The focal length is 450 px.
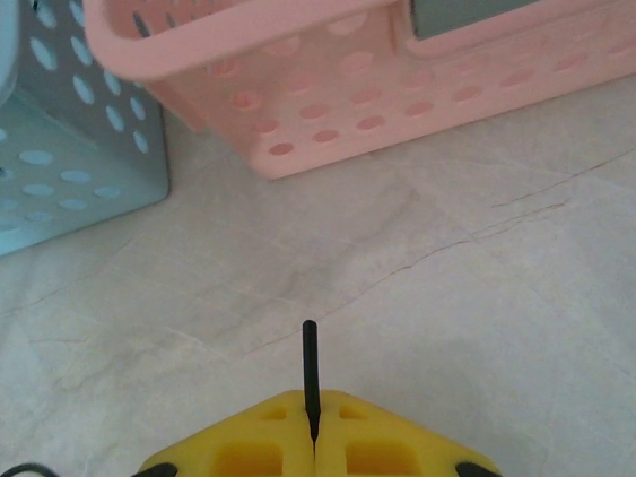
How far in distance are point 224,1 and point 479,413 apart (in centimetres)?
18.3

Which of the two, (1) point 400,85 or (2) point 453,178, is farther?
(2) point 453,178

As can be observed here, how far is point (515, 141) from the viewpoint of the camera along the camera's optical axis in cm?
15.0

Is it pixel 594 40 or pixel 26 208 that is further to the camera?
pixel 26 208

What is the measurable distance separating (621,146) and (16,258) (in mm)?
235

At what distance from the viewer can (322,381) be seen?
5.64 inches

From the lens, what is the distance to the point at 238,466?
0.072 m

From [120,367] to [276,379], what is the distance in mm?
62

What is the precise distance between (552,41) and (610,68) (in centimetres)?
3.5

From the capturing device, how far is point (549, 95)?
0.145 meters

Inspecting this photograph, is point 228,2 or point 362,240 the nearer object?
point 362,240

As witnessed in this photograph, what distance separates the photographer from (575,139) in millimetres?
146

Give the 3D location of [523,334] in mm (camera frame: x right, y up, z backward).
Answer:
(62, -29, -133)

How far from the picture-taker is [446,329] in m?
0.139

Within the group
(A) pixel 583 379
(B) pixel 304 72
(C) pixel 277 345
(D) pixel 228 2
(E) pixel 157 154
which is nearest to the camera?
(B) pixel 304 72

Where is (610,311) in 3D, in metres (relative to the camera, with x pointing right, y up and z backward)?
(0.085, -0.021, -0.129)

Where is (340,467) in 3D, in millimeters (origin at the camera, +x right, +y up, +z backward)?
(3, -33, -63)

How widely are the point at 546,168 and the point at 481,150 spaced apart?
0.069ft

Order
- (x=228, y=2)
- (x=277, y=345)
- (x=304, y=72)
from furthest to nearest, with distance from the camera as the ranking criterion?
(x=228, y=2) → (x=277, y=345) → (x=304, y=72)

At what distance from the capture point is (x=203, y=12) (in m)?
0.157

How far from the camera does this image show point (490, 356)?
134 mm

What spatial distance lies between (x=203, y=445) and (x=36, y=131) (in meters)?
0.096

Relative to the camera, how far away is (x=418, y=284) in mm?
145
